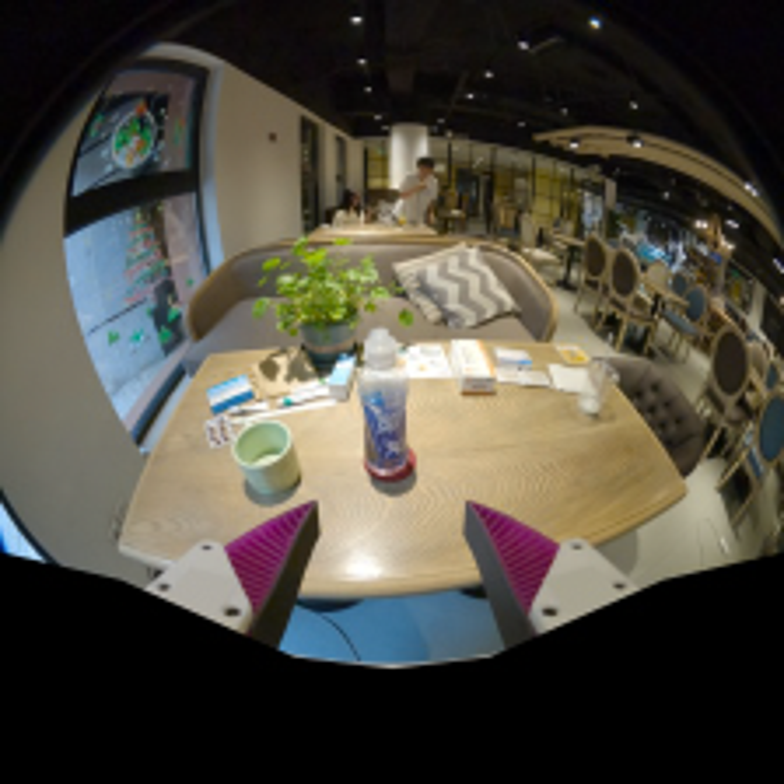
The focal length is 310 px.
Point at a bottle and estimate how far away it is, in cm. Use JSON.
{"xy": [386, 425], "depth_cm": 41.4}
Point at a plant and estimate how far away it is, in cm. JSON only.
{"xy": [327, 302], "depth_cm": 62.8}
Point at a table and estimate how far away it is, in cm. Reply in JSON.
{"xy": [526, 474], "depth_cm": 48.9}
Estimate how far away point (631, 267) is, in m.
1.878
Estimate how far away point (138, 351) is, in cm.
105.0
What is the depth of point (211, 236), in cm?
152.1
